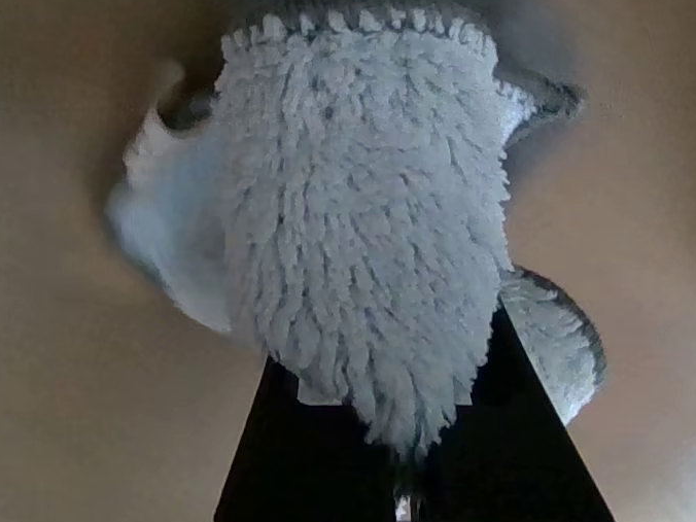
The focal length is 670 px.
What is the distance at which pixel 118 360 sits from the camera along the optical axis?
0.225m

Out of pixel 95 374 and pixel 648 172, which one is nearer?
pixel 95 374

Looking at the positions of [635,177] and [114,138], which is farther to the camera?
[635,177]

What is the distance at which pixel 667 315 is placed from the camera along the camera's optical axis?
33.7 centimetres

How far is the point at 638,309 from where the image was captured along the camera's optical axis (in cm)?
32.6

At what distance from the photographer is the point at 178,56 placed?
19.2 cm

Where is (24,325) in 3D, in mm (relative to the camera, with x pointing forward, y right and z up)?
(206, -101, -20)

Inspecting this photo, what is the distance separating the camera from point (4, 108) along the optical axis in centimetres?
17.7

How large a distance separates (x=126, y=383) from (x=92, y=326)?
26 millimetres

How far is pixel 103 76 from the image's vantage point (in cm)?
18.5

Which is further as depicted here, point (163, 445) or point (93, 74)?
point (163, 445)

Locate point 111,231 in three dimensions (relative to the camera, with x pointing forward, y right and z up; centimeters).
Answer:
(20.5, -7.3, 0.9)

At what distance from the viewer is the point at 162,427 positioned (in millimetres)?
244

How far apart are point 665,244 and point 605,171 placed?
61mm

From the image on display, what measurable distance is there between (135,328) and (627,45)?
208 mm

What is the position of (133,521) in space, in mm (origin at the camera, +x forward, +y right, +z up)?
(260, -83, -100)

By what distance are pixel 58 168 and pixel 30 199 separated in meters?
0.012

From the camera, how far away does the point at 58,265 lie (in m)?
0.203

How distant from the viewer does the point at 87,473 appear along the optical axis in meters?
0.240

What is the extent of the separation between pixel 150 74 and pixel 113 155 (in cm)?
2.6
